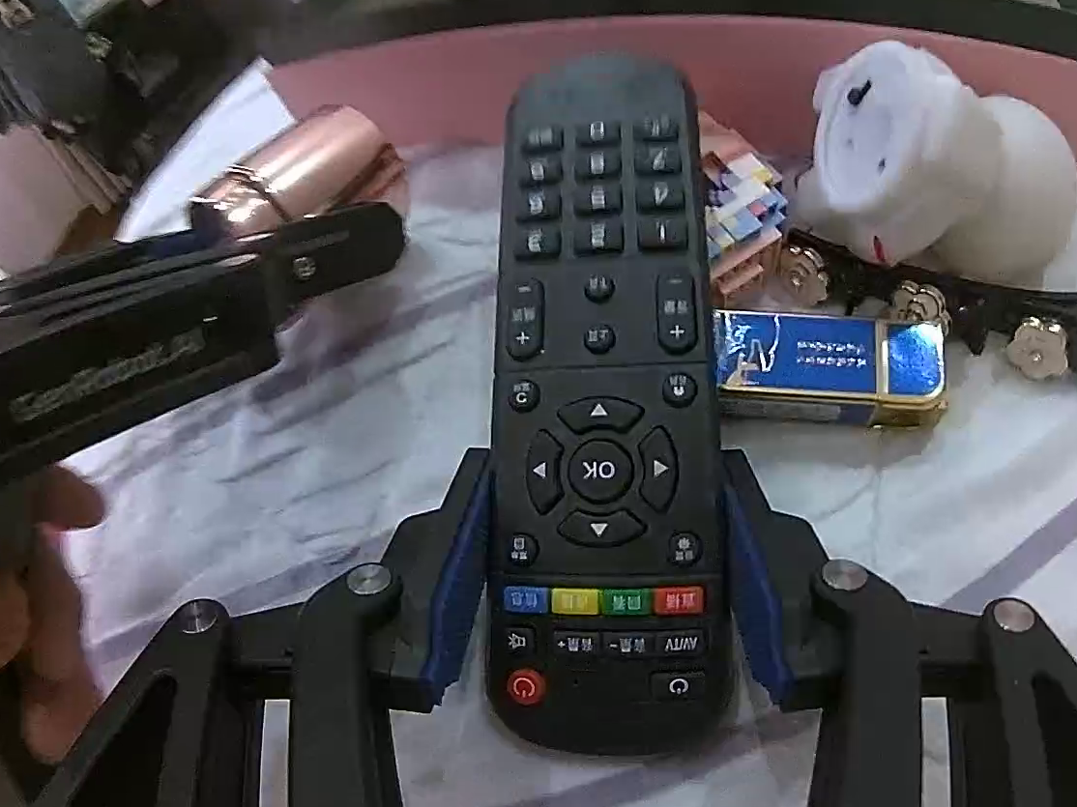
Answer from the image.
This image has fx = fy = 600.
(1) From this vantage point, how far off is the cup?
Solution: I'd estimate 0.14 meters.
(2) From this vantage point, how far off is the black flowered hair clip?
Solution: I'd estimate 0.12 meters.
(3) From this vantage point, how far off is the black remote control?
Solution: I'd estimate 0.11 meters.
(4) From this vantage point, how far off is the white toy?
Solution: I'd estimate 0.10 meters.
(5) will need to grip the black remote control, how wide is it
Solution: 0.04 meters wide.
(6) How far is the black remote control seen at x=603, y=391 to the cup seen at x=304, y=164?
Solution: 0.10 meters or so.
